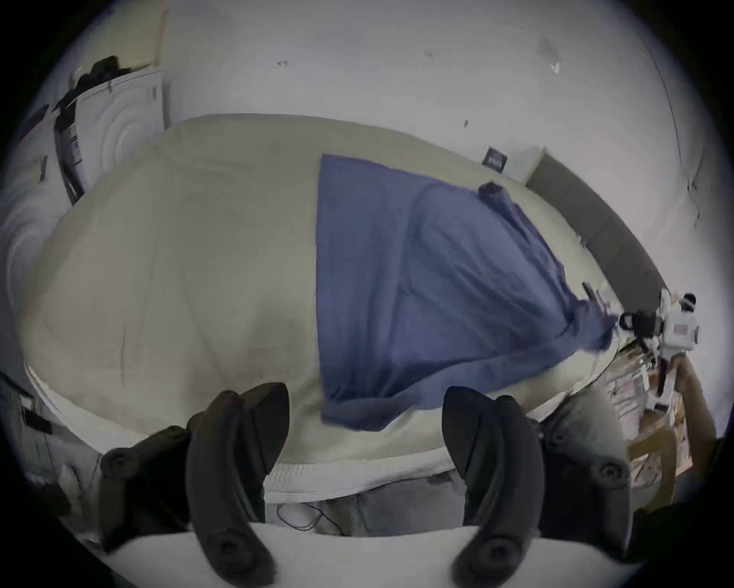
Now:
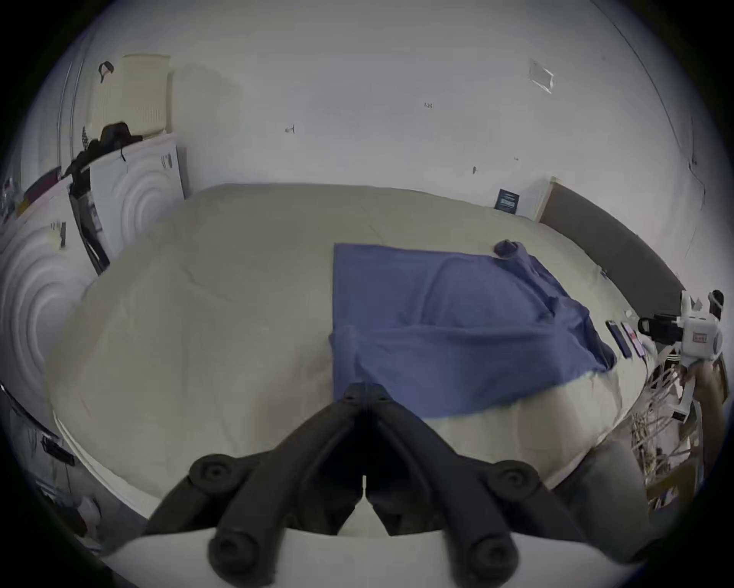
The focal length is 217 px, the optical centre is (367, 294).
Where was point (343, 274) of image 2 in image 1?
[329, 179]
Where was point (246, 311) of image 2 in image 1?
[227, 203]
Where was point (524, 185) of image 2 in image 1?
[514, 149]
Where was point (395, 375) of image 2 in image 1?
[380, 261]
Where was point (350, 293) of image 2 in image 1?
[336, 193]
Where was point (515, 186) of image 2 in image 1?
[504, 147]
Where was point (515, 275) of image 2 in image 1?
[498, 212]
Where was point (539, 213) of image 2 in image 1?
[525, 178]
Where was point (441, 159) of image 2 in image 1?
[434, 107]
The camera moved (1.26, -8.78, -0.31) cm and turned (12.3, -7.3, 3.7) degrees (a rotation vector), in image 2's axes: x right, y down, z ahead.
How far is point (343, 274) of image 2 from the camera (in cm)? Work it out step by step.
Match in image 1: (329, 179)
Lens distortion: too large to triangulate
Depth by eye ≈ 40.3 cm
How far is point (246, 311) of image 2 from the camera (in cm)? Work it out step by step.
Match in image 1: (227, 203)
Lens distortion: too large to triangulate
Depth by eye ≈ 30.9 cm
